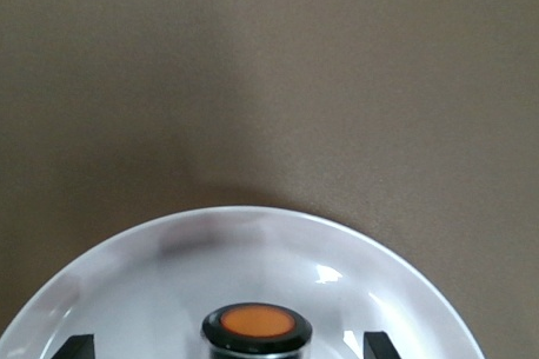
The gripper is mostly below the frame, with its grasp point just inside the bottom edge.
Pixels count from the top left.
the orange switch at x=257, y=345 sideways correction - 1.0 cm to the right.
